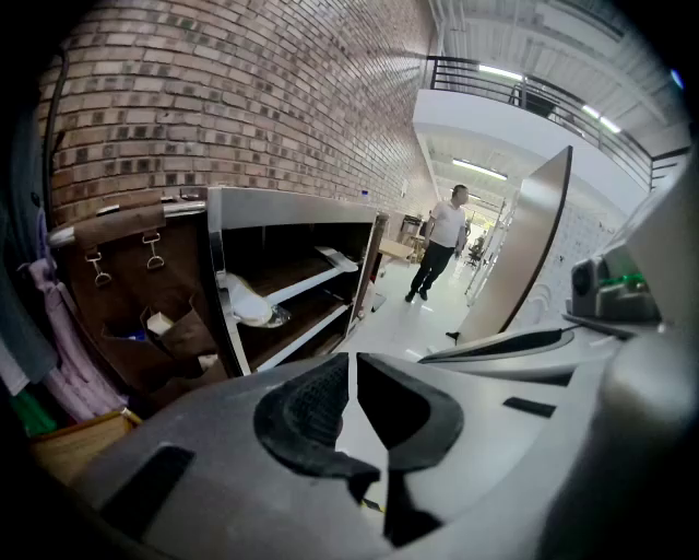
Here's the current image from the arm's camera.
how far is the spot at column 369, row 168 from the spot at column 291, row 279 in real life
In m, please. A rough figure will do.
1.5 m
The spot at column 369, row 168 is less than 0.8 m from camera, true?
No
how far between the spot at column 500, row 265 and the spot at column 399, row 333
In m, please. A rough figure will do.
1.2 m
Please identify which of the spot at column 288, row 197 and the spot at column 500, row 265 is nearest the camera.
The spot at column 288, row 197
